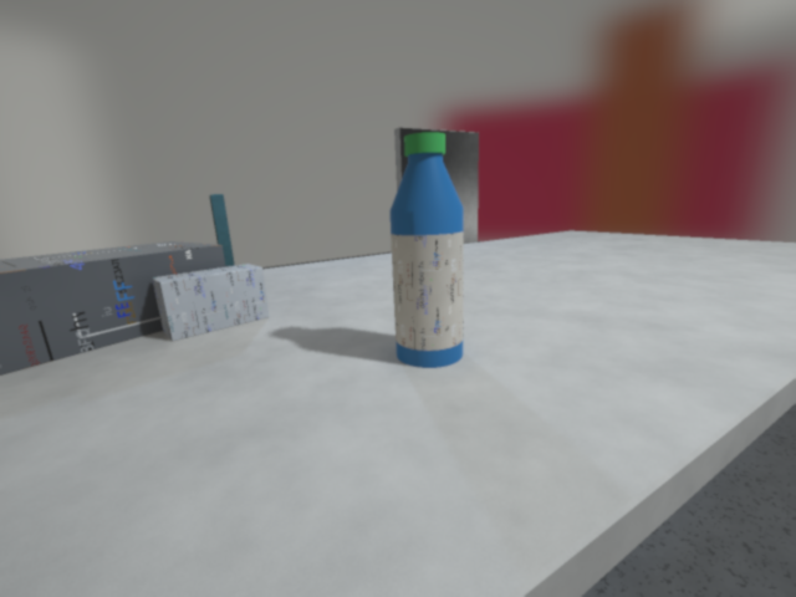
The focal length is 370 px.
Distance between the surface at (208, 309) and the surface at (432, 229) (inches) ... 10.5 inches
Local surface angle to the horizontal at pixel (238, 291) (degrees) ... 90 deg
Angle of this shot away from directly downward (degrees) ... 75 deg
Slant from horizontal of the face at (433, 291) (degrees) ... 90 deg
